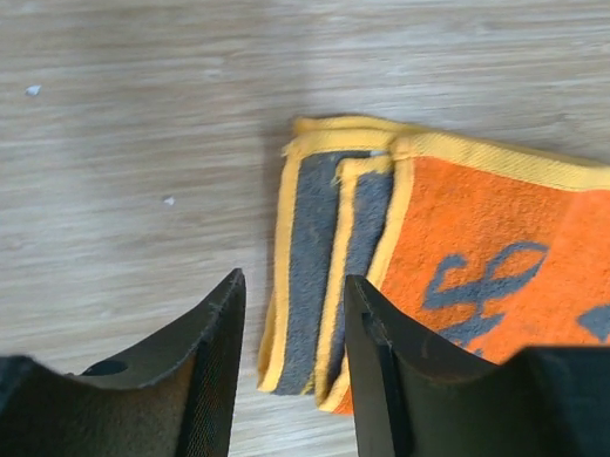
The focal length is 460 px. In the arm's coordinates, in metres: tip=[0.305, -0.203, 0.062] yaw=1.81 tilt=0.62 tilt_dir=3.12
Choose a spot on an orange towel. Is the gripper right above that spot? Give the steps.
Orange towel: pixel (512, 249)
Going straight down, the gripper lands at: (279, 243)
Offset right in the image ≈ 0.108 m
Offset up in the image ≈ -0.009 m
Image right, in the arm's axes = (cos(yaw), sin(yaw)) = (cos(1.81), sin(1.81)) = (-0.237, 0.972)
Image up, in the arm's axes = (-sin(yaw), cos(yaw)) = (-0.972, -0.237)
Move = offset right × image right + offset up × image up = 0.108 × (-0.237, 0.972) + (-0.009) × (-0.972, -0.237) = (-0.017, 0.107) m
Goal = tip + move = (0.305, -0.203) + (-0.017, 0.107) = (0.288, -0.096) m
Length of the move = √((-0.017)² + 0.107²) = 0.108 m
Lined up (within 0.02 m)? 0.108 ≥ 0.02, so no
